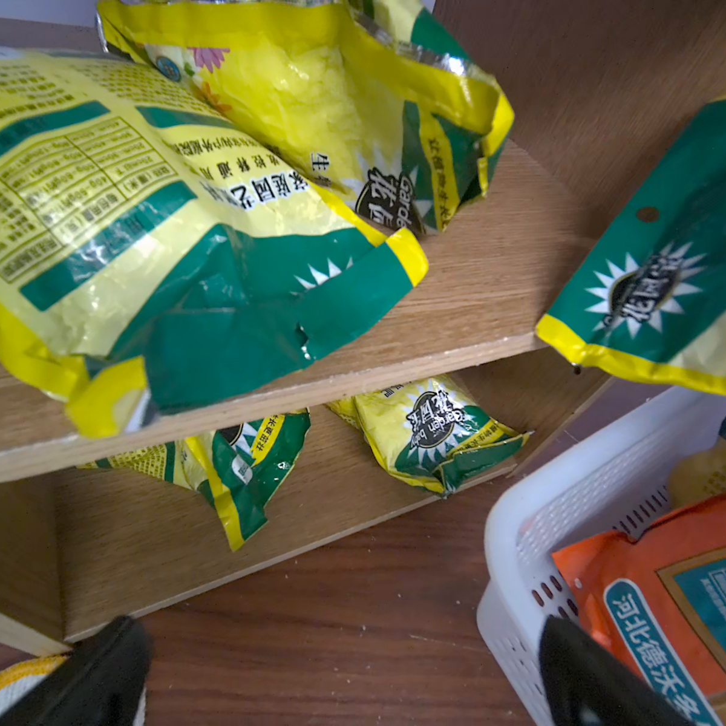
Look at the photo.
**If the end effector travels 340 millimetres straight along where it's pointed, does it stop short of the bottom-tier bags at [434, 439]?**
No

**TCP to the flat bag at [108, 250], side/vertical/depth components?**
55 millimetres left, 71 millimetres up and 39 millimetres forward, gripper frame.

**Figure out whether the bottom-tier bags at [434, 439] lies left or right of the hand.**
Pretty sure it's right.

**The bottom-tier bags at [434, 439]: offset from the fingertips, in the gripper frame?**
Measured from the fingertips in the tool frame, the bottom-tier bags at [434, 439] lie 64 millimetres right, 60 millimetres down and 161 millimetres forward.

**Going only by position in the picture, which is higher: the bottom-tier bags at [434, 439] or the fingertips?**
In the picture, the bottom-tier bags at [434, 439] appears higher than the fingertips.

